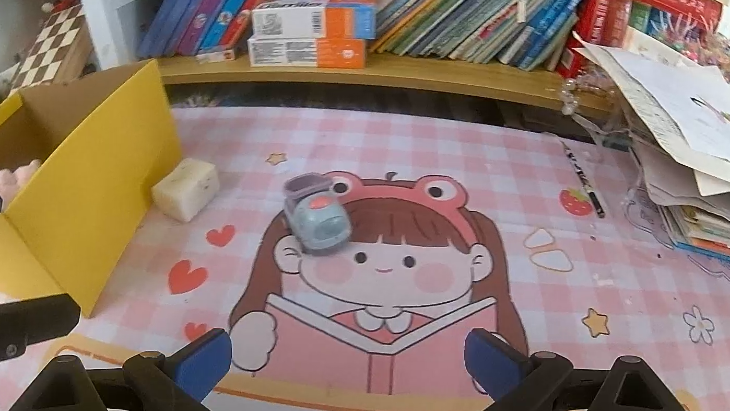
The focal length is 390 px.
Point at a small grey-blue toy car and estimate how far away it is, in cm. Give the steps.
Location: (319, 223)
Edges: (288, 224), (339, 202)
Span in pixels = √((339 − 288)² + (224 − 202)²) = 56 px
True span ≈ 4.3 cm
Depth = focal length × true span / span in pixels = 390 × 4.3 / 56 = 29.9 cm
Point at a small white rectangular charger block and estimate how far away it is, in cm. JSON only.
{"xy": [191, 185], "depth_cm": 32.4}
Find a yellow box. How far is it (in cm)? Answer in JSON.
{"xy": [102, 133], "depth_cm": 26.4}
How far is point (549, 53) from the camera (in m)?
0.435
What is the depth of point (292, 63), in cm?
45.5
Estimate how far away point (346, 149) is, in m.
0.403
